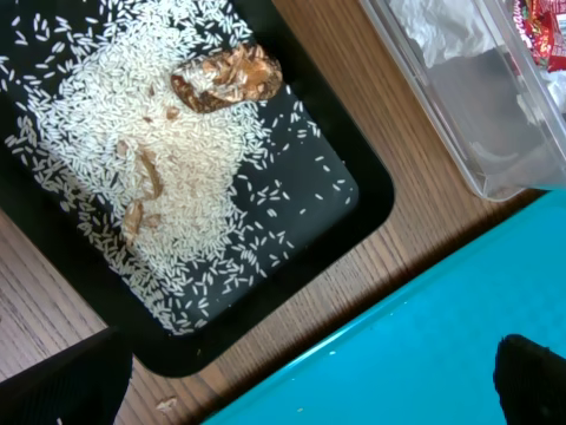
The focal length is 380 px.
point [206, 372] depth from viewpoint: 27.2 cm
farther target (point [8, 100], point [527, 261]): point [527, 261]
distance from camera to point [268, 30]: 24.6 cm
